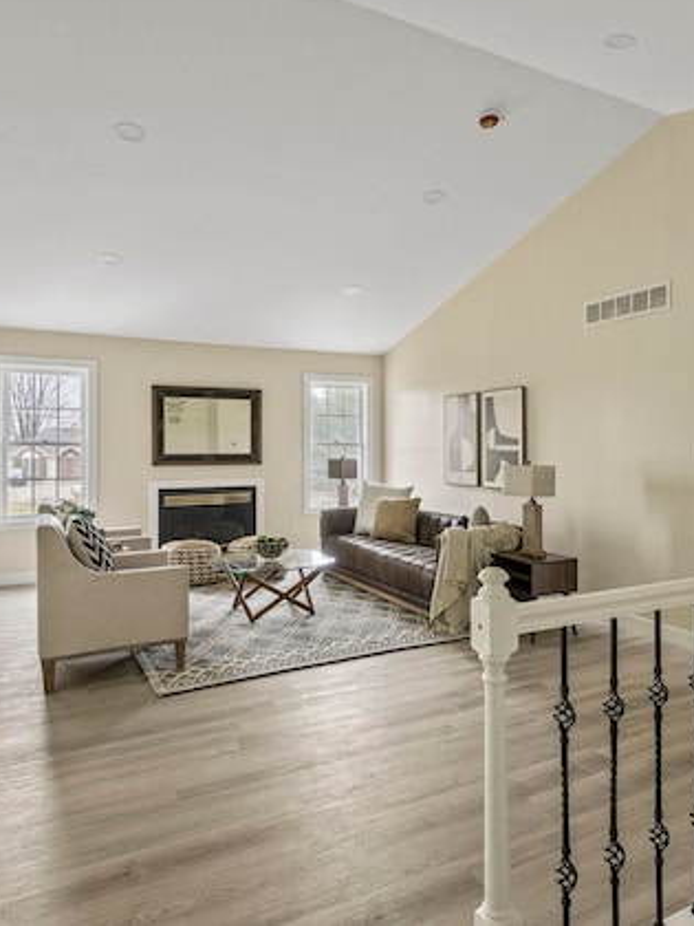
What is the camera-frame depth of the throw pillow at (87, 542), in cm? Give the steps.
Edges: (67, 517), (113, 569)
True span across the view ~ 41.2 cm
Span in the image = sqrt((113 - 67)**2 + (569 - 517)**2) = 69 px
Focal length ~ 670 px
Depth = focal length * true span / span in the image = 670 * 41.2 / 69 = 400.1 cm
